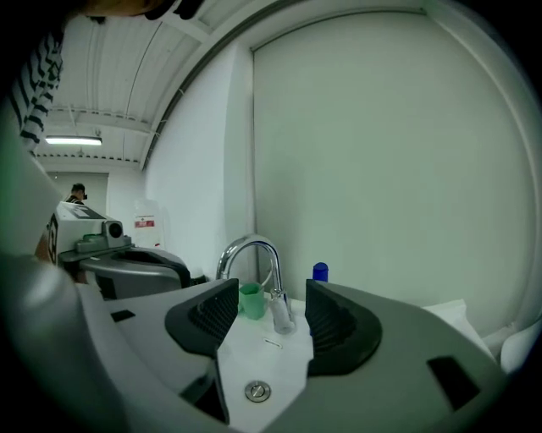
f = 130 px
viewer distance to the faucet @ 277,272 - 10.9 inches
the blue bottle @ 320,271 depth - 8.9 inches
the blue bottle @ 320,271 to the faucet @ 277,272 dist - 3.9 inches
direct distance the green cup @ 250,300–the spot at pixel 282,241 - 10.2 inches
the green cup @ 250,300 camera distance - 11.7 inches
